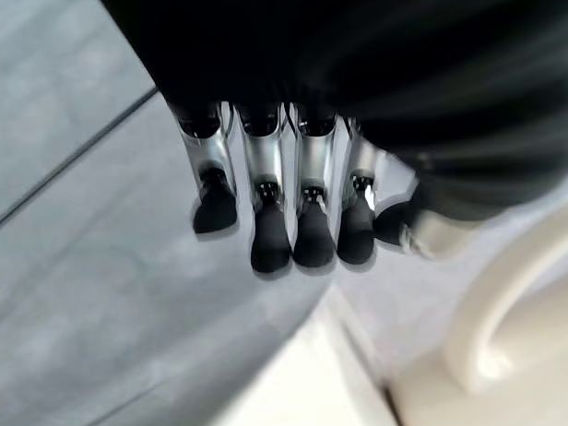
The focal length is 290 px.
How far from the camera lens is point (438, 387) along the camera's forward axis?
18.0cm

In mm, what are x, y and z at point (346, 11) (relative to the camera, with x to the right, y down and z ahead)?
(9, -30, 45)

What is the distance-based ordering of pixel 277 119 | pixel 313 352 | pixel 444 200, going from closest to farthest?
pixel 444 200, pixel 277 119, pixel 313 352

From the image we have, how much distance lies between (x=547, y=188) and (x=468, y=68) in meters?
0.038

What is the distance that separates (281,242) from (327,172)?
37mm

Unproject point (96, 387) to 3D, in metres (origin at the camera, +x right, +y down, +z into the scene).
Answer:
(-0.146, 0.137, 0.223)

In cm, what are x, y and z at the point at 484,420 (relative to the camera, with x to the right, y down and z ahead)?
(12.5, 12.9, 16.9)

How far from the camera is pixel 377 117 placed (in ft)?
0.205

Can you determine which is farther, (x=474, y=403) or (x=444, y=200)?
(x=474, y=403)

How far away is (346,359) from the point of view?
17.8cm

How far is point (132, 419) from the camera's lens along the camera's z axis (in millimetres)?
216

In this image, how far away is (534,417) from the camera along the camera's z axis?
6.50 inches

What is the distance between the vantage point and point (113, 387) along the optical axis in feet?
0.724

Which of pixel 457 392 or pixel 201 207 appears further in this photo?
pixel 457 392

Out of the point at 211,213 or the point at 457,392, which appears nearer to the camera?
the point at 211,213

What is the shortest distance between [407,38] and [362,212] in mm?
77

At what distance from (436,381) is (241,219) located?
175 mm

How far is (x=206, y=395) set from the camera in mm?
208

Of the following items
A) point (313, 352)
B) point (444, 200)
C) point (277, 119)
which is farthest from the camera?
point (313, 352)

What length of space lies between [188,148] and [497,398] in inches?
8.93

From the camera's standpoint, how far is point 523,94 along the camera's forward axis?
0.154 feet

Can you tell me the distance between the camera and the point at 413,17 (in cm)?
4.1
